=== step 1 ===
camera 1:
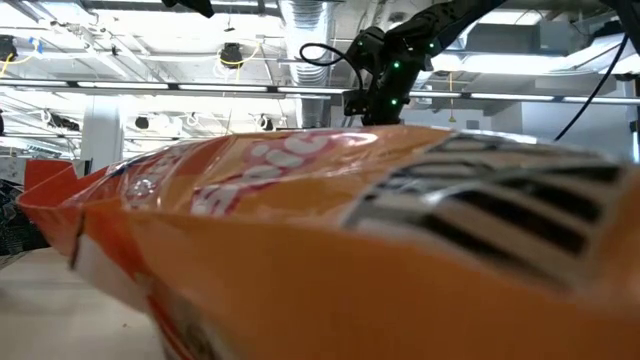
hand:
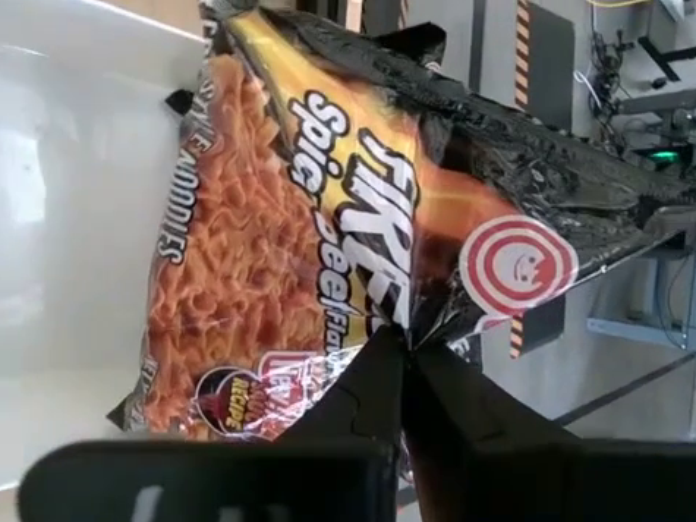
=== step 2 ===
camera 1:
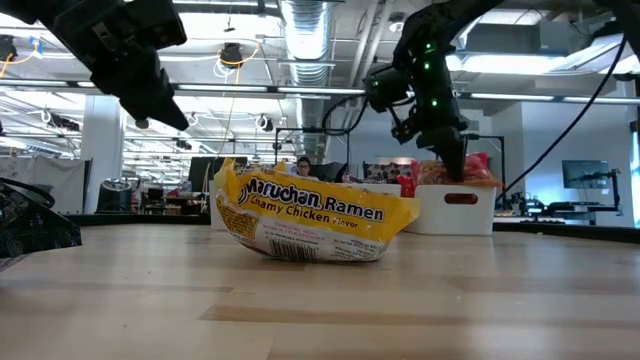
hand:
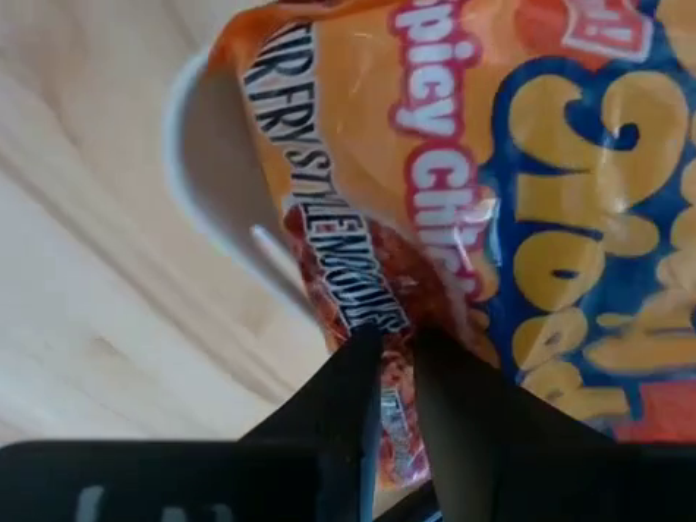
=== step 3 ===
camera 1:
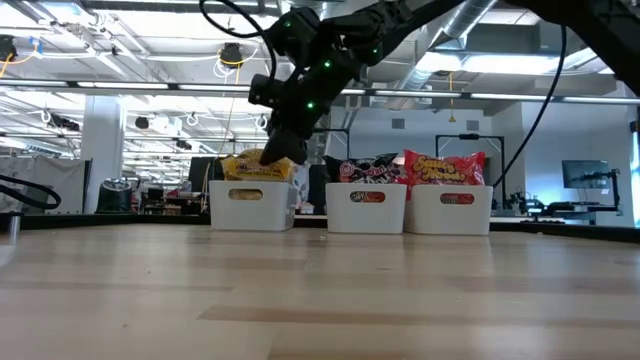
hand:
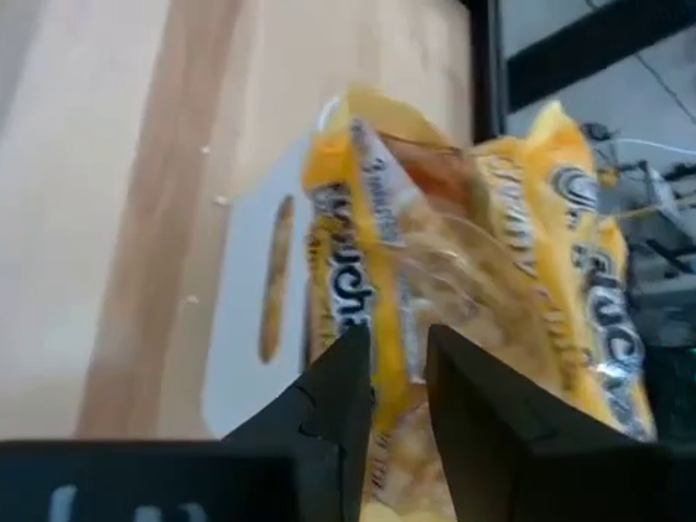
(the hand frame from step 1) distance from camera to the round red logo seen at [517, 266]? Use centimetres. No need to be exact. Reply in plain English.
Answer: About 9 cm.
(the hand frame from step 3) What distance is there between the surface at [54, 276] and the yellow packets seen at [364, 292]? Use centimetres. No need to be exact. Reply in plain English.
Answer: Best guess: 11 cm.
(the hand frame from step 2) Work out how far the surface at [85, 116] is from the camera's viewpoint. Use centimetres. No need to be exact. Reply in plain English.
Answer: Somewhere near 15 cm.
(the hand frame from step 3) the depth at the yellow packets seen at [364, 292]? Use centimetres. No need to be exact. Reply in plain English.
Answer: Close to 15 cm.
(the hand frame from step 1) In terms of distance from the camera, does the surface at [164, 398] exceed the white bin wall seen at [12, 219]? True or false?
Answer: False.
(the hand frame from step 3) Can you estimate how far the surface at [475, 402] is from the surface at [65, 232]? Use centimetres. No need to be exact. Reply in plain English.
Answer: Around 16 cm.
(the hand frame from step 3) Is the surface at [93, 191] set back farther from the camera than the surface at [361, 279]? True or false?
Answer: True.
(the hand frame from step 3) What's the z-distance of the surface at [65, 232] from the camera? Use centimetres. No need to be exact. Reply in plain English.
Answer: Around 17 cm.
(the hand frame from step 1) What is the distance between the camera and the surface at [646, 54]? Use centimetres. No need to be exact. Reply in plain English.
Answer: Approximately 261 cm.
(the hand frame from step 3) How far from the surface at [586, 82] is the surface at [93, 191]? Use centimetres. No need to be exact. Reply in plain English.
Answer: About 308 cm apart.
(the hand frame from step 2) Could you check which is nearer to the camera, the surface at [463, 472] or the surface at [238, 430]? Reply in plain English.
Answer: The surface at [463, 472], by the look of it.
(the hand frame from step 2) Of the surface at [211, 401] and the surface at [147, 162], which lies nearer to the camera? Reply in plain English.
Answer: The surface at [147, 162].
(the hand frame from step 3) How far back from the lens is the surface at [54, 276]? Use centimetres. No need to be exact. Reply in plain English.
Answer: 17 cm, roughly.
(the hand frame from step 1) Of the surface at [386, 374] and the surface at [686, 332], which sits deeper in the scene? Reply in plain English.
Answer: The surface at [686, 332] is further away.
